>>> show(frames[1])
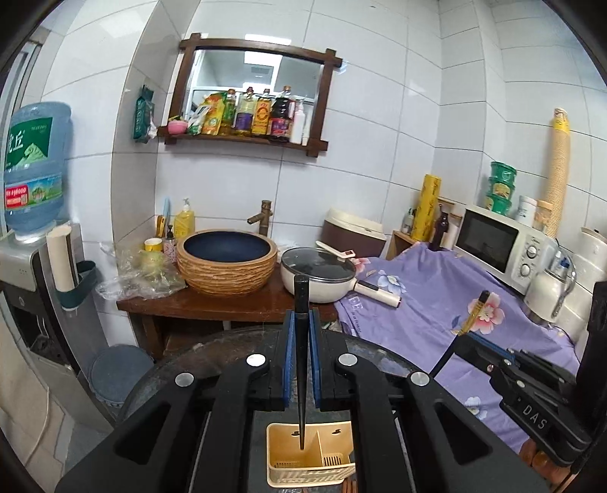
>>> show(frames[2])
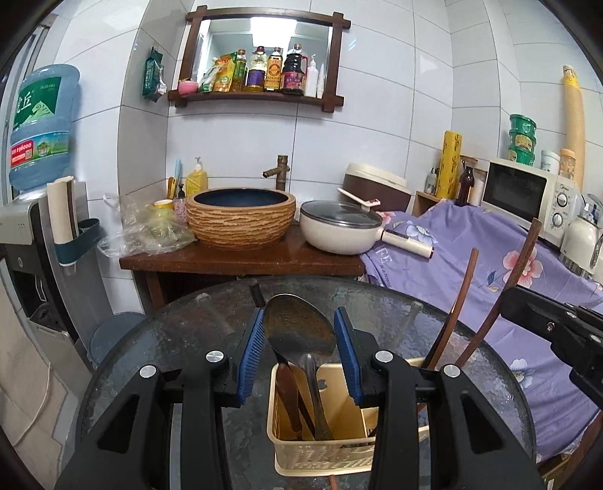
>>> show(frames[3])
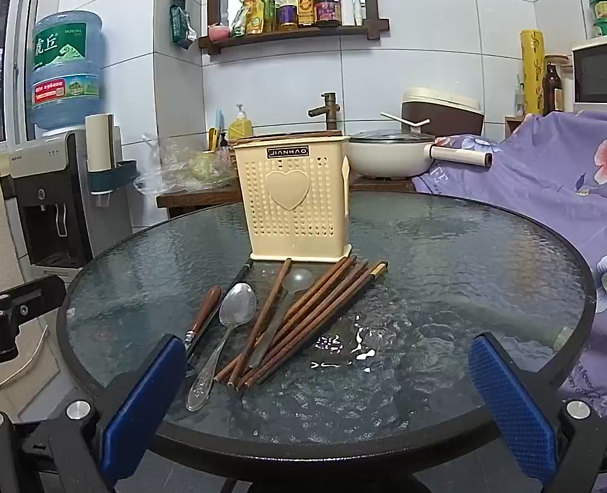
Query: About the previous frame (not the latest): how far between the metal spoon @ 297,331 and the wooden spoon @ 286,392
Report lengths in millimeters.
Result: 63
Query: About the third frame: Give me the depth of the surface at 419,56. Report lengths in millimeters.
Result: 1193
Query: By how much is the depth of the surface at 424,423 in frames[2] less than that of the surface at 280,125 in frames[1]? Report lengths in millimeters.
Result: 587
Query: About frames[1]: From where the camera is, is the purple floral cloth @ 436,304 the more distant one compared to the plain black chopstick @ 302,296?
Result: Yep.
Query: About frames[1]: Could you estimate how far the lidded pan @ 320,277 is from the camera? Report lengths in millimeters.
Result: 759
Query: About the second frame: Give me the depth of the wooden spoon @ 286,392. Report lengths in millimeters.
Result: 148
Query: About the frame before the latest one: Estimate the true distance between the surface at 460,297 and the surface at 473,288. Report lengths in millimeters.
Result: 585
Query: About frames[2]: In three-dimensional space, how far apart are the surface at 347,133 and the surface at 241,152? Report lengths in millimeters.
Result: 488
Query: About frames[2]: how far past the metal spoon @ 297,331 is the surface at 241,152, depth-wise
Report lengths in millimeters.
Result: 794
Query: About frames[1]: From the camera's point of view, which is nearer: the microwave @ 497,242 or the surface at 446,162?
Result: microwave @ 497,242
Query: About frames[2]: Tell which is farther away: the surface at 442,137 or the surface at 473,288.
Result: surface at 442,137
